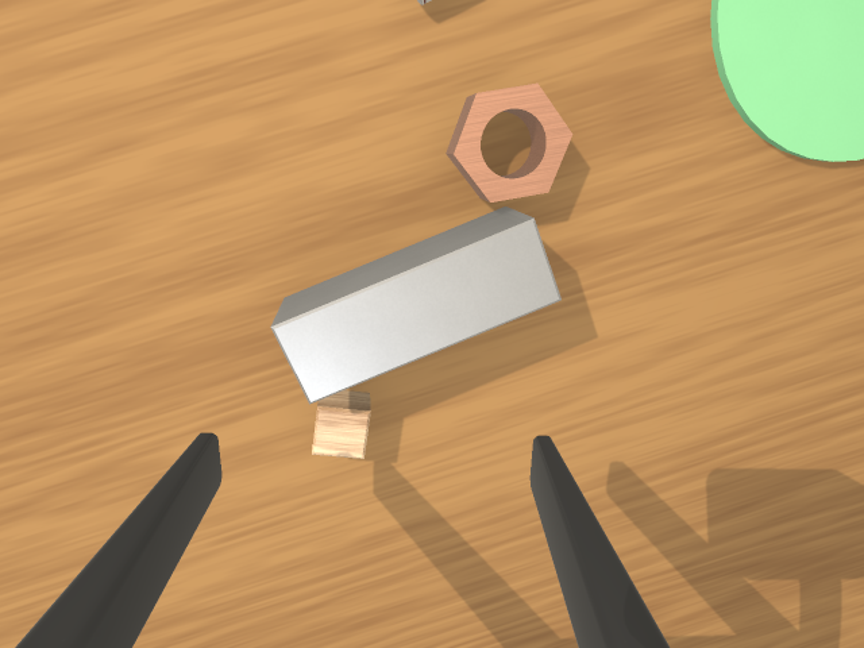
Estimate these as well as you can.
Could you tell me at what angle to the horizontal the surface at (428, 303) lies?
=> 0°
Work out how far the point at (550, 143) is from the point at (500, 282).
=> 47 millimetres
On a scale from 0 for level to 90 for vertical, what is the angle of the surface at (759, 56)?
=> 0°
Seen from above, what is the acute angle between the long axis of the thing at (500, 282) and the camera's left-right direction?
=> 21°
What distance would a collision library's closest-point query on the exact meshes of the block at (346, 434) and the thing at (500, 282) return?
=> 9 millimetres
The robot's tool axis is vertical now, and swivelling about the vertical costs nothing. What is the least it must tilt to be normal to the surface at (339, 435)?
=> 0°
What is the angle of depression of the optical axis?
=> 72°
